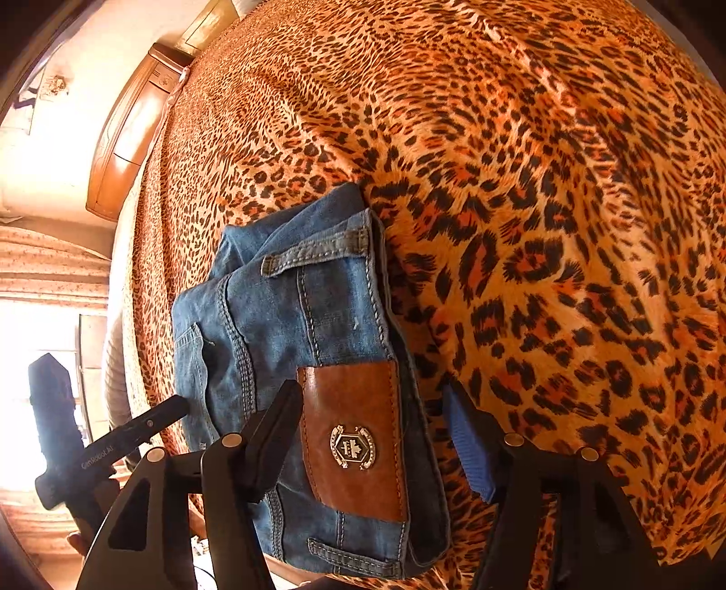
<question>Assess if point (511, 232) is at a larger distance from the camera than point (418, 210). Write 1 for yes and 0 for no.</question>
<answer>0</answer>
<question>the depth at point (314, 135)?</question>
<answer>about 7 in</answer>
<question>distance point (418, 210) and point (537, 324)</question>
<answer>about 4 in</answer>
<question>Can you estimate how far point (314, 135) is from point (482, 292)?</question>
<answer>about 7 in</answer>
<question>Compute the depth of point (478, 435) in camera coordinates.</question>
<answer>about 3 in</answer>
